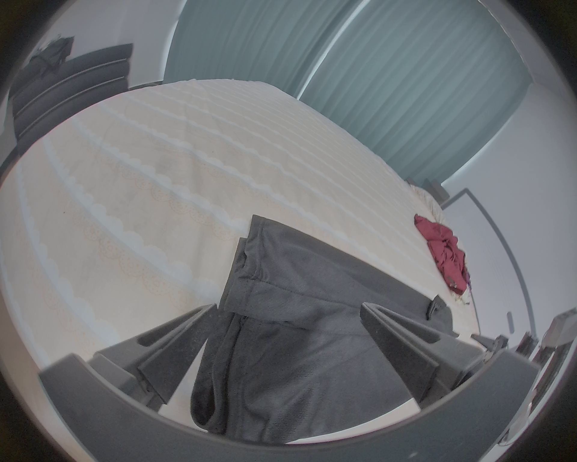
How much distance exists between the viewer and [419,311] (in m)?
0.25

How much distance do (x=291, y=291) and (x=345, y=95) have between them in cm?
158.1

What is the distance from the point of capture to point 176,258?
0.394 feet

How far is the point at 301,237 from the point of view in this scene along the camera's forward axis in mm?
190

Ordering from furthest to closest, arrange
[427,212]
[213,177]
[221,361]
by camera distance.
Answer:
[427,212] → [213,177] → [221,361]

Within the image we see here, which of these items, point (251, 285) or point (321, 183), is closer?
point (251, 285)

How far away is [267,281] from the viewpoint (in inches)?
5.46

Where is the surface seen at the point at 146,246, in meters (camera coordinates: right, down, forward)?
(-0.128, 0.013, 0.110)

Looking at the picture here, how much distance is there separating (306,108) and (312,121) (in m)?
0.28

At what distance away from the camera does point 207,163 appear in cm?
19.8

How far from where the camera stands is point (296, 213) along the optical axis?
0.23 m

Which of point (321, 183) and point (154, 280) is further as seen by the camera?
point (321, 183)

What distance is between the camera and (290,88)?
3.504ft

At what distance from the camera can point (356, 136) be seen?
123.0cm

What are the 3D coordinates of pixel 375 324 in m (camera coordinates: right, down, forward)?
(0.050, 0.052, 0.073)

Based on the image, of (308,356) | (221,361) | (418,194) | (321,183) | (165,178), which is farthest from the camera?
(418,194)

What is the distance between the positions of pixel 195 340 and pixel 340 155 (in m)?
0.59

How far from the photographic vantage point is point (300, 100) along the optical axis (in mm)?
1128

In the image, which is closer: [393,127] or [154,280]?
[154,280]

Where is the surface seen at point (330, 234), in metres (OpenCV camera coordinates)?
(0.067, 0.005, 0.239)

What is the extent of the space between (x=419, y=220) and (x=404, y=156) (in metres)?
1.13

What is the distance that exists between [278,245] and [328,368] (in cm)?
14.0

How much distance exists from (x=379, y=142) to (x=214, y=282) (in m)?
1.67
